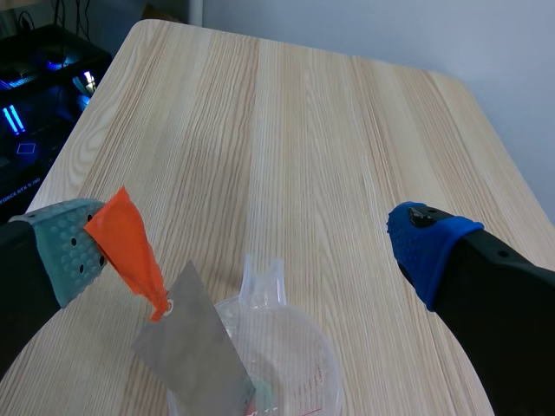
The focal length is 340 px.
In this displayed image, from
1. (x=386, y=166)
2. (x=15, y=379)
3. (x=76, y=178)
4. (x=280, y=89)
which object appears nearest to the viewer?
(x=15, y=379)

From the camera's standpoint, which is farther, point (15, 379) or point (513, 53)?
point (513, 53)

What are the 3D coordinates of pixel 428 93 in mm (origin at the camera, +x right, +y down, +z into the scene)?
(253, -196, 583)

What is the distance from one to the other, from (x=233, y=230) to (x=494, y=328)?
285 millimetres

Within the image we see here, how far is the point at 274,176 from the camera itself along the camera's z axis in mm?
397

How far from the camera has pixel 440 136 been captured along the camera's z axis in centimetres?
50.9

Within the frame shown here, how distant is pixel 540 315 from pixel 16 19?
1.21 metres

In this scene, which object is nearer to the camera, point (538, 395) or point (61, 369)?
point (538, 395)

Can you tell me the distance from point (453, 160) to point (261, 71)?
0.31 m

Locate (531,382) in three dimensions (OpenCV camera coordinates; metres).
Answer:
(0.047, 0.034, 0.064)

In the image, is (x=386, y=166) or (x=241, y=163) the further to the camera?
(x=386, y=166)

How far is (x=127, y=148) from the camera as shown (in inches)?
14.96

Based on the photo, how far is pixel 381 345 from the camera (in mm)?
297

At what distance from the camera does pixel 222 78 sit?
1.630 feet

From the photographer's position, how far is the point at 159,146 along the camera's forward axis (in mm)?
392

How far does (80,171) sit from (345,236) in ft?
0.94

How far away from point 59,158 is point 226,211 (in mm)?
185

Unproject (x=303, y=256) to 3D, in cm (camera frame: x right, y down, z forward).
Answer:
(2.0, 5.0, 33.8)

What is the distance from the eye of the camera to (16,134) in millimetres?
925

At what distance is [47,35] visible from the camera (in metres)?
0.88

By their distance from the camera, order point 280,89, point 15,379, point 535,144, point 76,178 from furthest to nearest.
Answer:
point 535,144 > point 280,89 > point 76,178 > point 15,379

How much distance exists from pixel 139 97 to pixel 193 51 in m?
0.14

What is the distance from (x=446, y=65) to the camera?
0.64m
